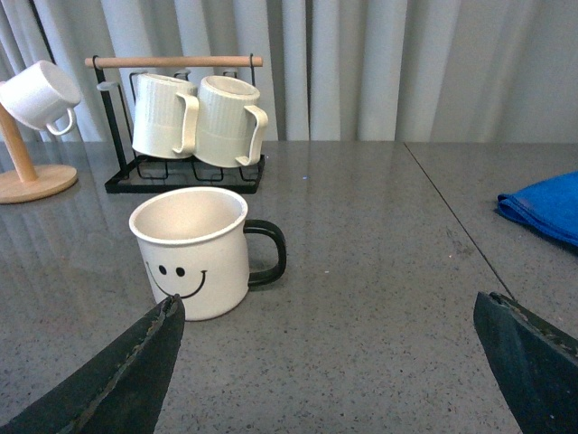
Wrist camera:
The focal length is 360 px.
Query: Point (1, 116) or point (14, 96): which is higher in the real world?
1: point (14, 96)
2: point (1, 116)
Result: 1: point (14, 96)
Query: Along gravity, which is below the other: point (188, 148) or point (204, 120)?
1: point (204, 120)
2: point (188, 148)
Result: 2: point (188, 148)
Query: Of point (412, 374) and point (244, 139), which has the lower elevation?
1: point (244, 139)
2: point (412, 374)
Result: 2: point (412, 374)
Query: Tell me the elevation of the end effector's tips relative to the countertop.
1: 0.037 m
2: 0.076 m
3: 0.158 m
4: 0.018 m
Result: 3: 0.158 m
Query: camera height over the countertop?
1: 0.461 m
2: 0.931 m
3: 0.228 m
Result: 3: 0.228 m
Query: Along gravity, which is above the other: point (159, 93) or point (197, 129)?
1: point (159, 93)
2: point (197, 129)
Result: 1: point (159, 93)
